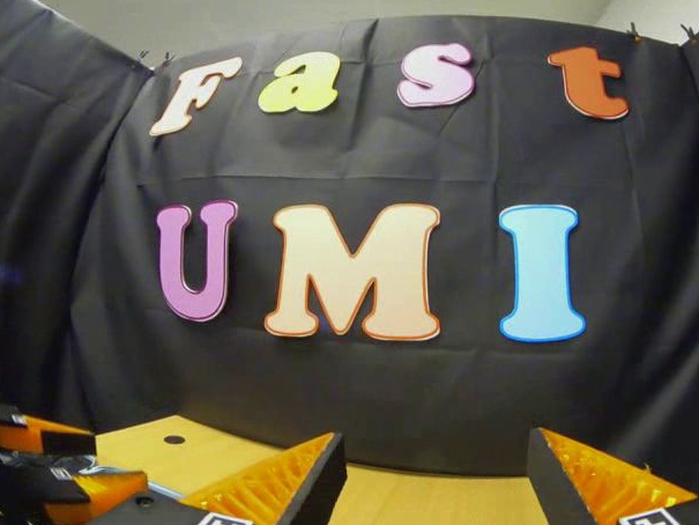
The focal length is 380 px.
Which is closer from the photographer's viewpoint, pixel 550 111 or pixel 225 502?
pixel 225 502

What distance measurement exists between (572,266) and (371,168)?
1.637 ft

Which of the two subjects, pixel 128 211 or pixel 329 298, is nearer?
pixel 329 298

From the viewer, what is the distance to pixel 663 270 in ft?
1.909

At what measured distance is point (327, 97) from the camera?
888 mm

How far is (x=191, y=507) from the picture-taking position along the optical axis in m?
0.082

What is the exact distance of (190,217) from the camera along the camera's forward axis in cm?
89.6

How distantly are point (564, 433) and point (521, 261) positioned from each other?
1.419 ft

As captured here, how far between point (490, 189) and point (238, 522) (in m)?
0.786

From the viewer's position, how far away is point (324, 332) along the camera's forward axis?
0.765m

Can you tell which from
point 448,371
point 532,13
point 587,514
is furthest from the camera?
point 532,13

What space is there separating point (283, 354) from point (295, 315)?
0.340ft

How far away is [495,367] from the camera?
662 mm

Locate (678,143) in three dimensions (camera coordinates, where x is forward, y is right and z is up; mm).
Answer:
(591, 772, 350)

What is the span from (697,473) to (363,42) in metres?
1.645

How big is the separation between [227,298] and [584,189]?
2.791 feet

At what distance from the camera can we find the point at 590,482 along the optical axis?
0.081 m

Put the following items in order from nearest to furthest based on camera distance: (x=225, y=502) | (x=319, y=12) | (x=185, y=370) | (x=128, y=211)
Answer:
1. (x=225, y=502)
2. (x=185, y=370)
3. (x=128, y=211)
4. (x=319, y=12)

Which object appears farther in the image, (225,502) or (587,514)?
(225,502)

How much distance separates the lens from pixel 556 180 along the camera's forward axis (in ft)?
2.278

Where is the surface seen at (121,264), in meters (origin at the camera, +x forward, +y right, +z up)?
(0.955, -0.691, 0.000)

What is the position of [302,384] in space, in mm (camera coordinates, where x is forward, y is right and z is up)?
(766, -113, -295)

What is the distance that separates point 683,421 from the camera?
1.734ft
